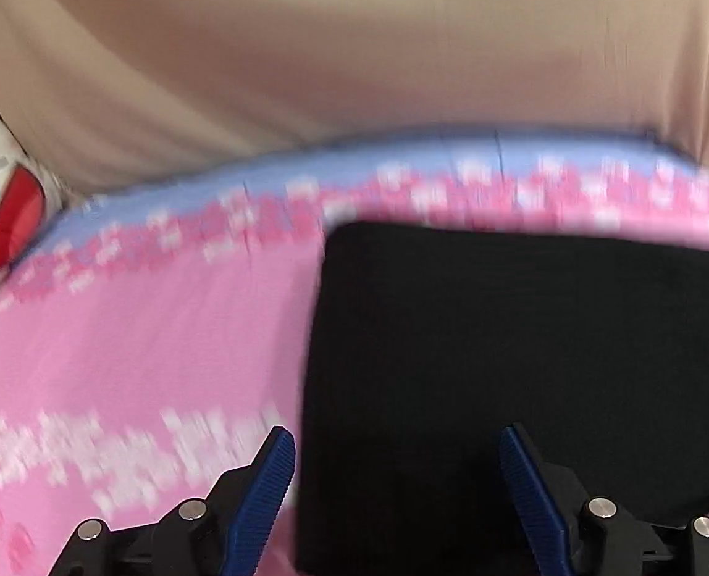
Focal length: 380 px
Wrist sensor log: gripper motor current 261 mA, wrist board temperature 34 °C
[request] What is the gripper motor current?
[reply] 261 mA
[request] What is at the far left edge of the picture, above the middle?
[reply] It is a partly visible red and white item, cut off by the edge of the picture.
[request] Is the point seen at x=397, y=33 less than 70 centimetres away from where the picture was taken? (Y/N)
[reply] Y
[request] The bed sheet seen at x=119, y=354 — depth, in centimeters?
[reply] 26.9 centimetres
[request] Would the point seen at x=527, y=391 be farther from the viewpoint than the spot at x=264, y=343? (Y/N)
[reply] N
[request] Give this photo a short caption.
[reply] Gripper over black cloth on floral fabric
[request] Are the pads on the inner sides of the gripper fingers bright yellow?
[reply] No, the pads on the gripper fingers are blue.
